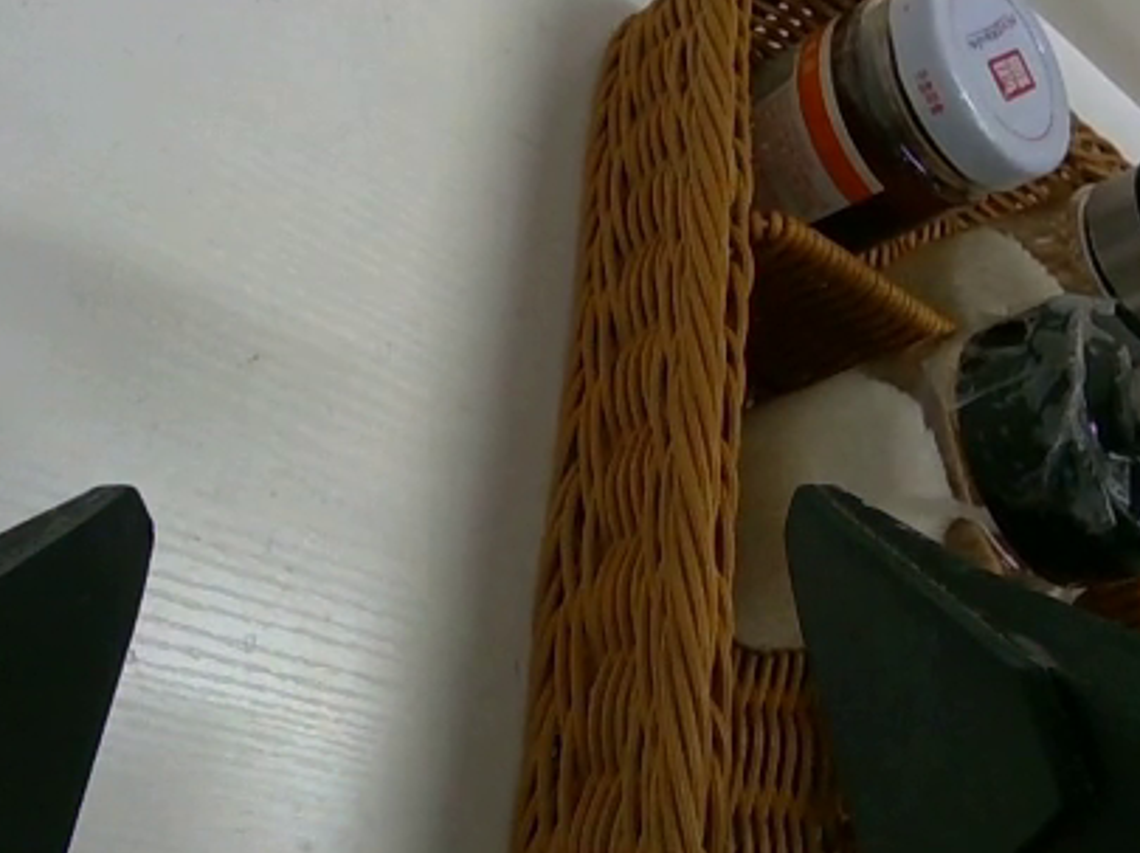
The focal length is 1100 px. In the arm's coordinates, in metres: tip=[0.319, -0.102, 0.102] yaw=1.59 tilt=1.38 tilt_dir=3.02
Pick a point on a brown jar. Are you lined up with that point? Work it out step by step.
Brown jar: at (921, 105)
Where the gripper would land, going straight down: (201, 637)
Offset right in the picture ≈ 0.123 m
Offset up in the picture ≈ 0.125 m
Picture right, in the arm's axes = (cos(yaw), sin(yaw)) = (cos(1.59), sin(1.59)) = (-0.019, 1.000)
Picture up, in the arm's axes = (-sin(yaw), cos(yaw)) = (-1.000, -0.019)
Move = offset right × picture right + offset up × picture up = 0.123 × (-0.019, 1.000) + 0.125 × (-1.000, -0.019) = (-0.127, 0.121) m
Goal = tip + move = (0.319, -0.102) + (-0.127, 0.121) = (0.192, 0.019) m
Length of the move = √((-0.127)² + 0.121²) = 0.175 m
Lined up (within 0.02 m)? 0.175 ≥ 0.02, so no
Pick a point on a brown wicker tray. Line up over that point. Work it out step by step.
Brown wicker tray: at (682, 812)
Where the gripper would land, going straight down: (201, 637)
Offset right in the picture ≈ 0.069 m
Offset up in the picture ≈ -0.033 m
Picture right, in the arm's axes = (cos(yaw), sin(yaw)) = (cos(1.59), sin(1.59)) = (-0.019, 1.000)
Picture up, in the arm's axes = (-sin(yaw), cos(yaw)) = (-1.000, -0.019)
Move = offset right × picture right + offset up × picture up = 0.069 × (-0.019, 1.000) + (-0.033) × (-1.000, -0.019) = (0.032, 0.070) m
Goal = tip + move = (0.319, -0.102) + (0.032, 0.070) = (0.351, -0.032) m
Length of the move = √(0.032² + 0.070²) = 0.077 m
Already lined up (within 0.02 m)? 0.077 ≥ 0.02, so no
